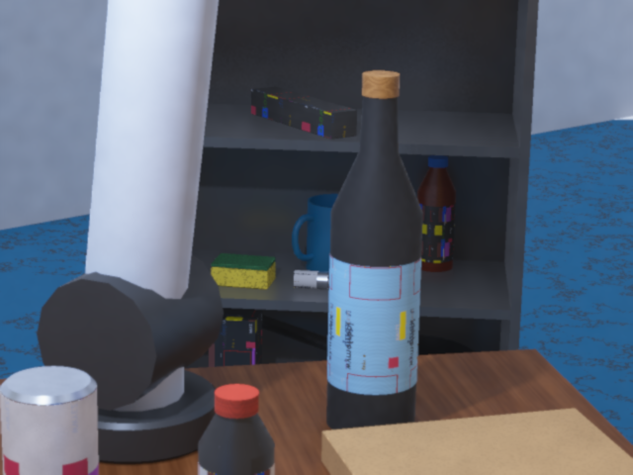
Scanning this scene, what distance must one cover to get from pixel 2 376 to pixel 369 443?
2164 mm

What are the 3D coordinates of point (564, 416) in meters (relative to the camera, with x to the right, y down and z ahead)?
(0.205, 0.147, 1.297)

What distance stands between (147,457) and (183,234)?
0.591 feet

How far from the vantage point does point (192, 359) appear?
4.301 ft

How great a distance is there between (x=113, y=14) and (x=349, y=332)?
32.2cm

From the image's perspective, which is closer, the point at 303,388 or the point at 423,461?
the point at 423,461

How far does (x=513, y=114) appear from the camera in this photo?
7.720 ft

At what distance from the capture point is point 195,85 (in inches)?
47.36

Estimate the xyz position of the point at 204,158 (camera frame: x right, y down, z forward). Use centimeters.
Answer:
(-17.5, -12.3, 244.9)

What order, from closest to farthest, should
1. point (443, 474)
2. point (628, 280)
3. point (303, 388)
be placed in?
point (443, 474) → point (303, 388) → point (628, 280)

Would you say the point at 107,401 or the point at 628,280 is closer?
the point at 107,401

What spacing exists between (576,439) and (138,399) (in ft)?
1.144

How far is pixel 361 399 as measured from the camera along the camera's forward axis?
4.272 feet

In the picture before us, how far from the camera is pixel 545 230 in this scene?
447.5 centimetres

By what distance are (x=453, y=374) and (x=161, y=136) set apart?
1.355 ft

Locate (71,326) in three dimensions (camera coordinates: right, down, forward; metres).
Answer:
(-0.194, 0.070, 1.244)

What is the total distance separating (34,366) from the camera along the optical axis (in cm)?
333.9

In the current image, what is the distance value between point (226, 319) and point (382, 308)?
103.6 cm

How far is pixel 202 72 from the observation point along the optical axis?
120.5cm

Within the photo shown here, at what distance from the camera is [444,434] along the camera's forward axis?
1254mm

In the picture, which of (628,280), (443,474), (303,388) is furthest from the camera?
(628,280)

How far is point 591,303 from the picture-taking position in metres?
3.832

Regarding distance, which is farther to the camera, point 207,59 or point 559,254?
point 559,254
